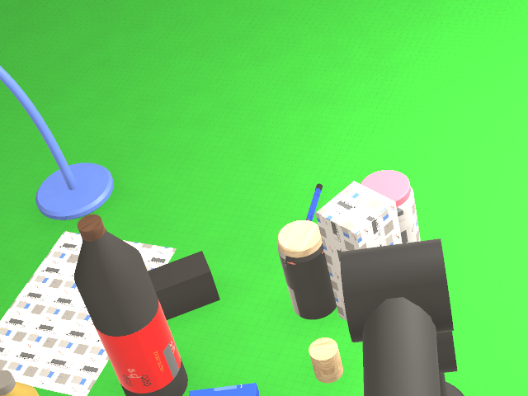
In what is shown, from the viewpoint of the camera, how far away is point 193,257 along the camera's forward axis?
1.597 meters

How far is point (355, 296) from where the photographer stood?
40.91 inches

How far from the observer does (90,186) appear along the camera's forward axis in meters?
1.842

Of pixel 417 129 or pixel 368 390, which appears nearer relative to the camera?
pixel 368 390

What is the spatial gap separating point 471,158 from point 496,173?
0.177 feet

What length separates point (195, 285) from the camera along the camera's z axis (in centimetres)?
157.6

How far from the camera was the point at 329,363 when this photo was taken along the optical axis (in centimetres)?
143.0

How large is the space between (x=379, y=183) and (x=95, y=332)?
47.3 cm

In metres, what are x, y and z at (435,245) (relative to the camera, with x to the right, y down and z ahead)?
(0.164, 0.045, 1.052)

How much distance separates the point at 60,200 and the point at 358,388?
65.3cm

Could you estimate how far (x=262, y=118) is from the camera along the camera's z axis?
1.917 metres

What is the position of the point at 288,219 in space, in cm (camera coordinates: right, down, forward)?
(3.8, 3.3, 171.0)

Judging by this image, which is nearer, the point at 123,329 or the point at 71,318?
the point at 123,329

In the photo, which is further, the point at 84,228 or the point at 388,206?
the point at 388,206

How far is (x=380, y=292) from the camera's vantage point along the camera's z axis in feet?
3.398

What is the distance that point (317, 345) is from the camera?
144.5 cm

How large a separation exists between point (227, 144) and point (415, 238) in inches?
18.38
